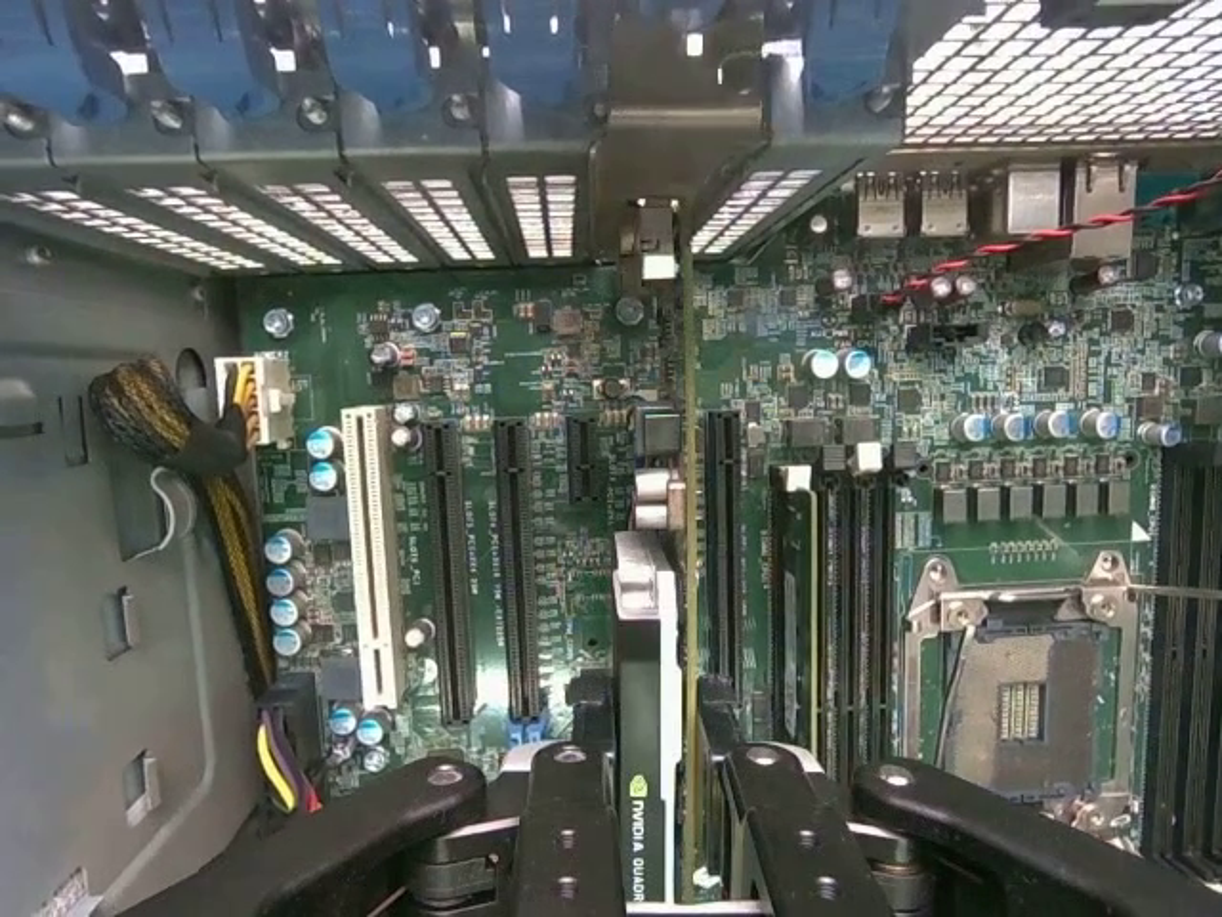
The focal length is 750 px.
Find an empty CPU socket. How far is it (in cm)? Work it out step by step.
Pixel: (1024, 700)
Edge pixels: (911, 672), (1135, 679)
Apparent size = √((1135 - 911)² + (679 - 672)²) = 224 px
Physical size ≈ 7.4 cm
Depth = focal length · physical size / apparent size = 750 · 7.4 / 224 = 24.8 cm
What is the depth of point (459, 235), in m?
0.169
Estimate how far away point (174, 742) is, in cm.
18.2
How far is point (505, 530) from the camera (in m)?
0.220
